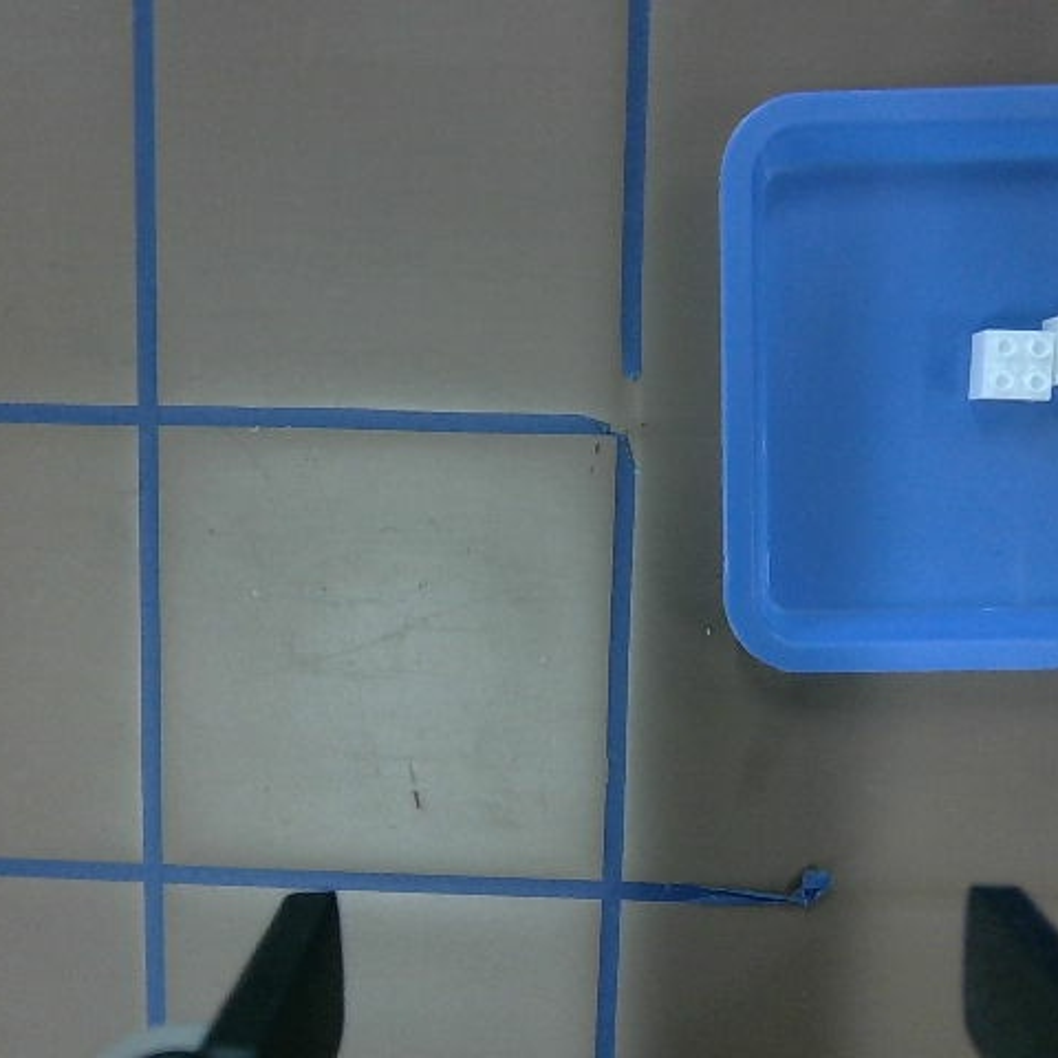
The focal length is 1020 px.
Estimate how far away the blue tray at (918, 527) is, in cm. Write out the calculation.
True size ≈ 26.2 cm
Edge pixels: (999, 88), (1004, 665)
Size in pixels = √((1004 − 999)² + (665 − 88)²) = 577 px
Depth = focal length × true size ÷ size in pixels = 1020 × 26.2 ÷ 577 = 46.3 cm
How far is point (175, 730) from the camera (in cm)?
52.6
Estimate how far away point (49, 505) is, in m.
0.52
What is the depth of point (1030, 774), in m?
0.52
